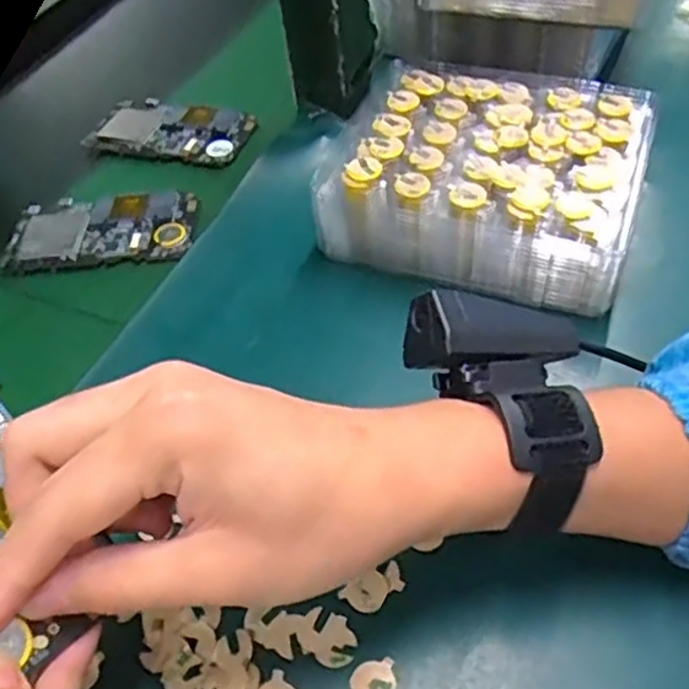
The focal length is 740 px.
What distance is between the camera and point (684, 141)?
1.709ft

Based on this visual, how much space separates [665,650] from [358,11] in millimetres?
410

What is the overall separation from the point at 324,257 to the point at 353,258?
0.067ft

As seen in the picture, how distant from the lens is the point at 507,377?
290 mm

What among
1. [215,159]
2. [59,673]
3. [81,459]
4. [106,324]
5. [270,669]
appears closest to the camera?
[81,459]

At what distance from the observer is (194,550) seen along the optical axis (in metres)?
0.234

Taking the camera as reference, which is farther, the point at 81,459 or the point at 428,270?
the point at 428,270

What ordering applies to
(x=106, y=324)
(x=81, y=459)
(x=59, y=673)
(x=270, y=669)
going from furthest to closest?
(x=106, y=324) → (x=270, y=669) → (x=59, y=673) → (x=81, y=459)

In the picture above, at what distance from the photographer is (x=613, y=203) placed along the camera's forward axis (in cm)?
38.8

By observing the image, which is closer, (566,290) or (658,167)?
(566,290)

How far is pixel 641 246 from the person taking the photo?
0.433 metres

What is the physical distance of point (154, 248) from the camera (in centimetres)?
47.8

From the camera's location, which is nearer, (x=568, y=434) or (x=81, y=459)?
(x=81, y=459)

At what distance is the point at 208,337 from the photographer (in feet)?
1.396

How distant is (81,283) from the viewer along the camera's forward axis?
1.537 ft

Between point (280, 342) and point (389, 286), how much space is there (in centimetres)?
7.0

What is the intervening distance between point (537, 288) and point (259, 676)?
239 millimetres

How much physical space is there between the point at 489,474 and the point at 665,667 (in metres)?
0.123

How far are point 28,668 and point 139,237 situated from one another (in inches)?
11.73

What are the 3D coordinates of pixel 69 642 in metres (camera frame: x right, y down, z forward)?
(-0.094, 0.101, 0.255)

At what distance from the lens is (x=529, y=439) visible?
256 mm

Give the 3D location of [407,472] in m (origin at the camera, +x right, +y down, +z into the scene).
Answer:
(0.021, 0.042, 0.246)

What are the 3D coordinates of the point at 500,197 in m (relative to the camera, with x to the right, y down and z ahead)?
(0.084, -0.079, 0.394)
